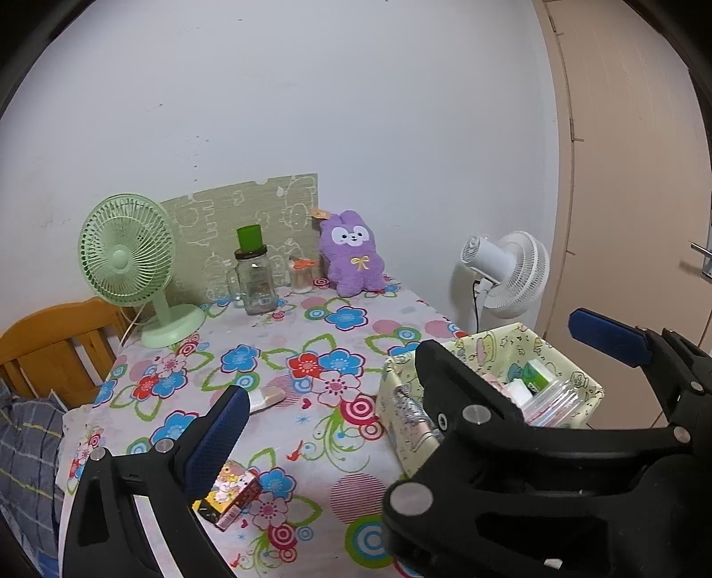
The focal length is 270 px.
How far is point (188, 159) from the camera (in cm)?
48.4
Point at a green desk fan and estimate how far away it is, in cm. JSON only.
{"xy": [127, 243], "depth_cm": 32.9}
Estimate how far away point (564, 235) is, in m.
0.93
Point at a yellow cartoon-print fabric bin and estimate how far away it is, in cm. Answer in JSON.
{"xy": [500, 352], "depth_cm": 31.2}
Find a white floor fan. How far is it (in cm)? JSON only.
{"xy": [510, 267], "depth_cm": 73.0}
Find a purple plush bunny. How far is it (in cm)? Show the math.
Position in the image: (347, 243)
Edges: (327, 260), (375, 246)
Span in the image = √((375 - 327)² + (260 - 246)²) = 50 px
Real span ≈ 11.8 cm
Depth = focal length · real span / span in the image = 270 · 11.8 / 50 = 63.7 cm
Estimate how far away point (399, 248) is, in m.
0.80
